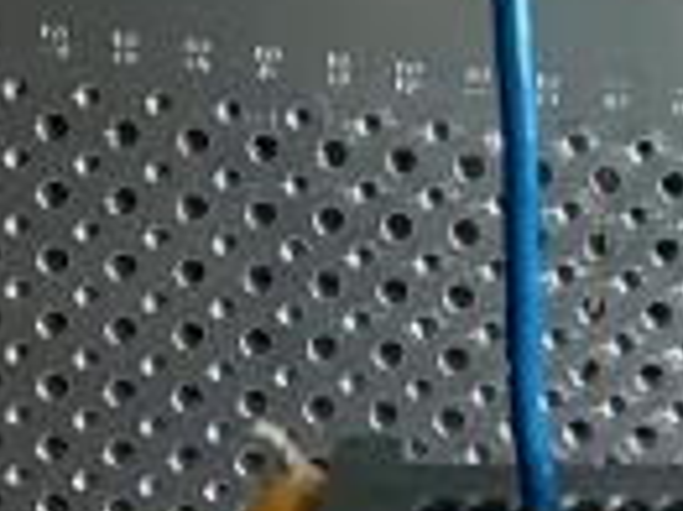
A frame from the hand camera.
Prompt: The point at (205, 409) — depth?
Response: 19.3 in or so.

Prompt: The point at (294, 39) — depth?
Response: 17.9 in or so.

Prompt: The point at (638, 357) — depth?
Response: 18.4 in or so.

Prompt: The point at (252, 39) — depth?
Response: 18.0 in or so.

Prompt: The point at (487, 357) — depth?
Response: 18.7 in or so.

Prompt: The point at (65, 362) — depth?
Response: 19.4 in or so.

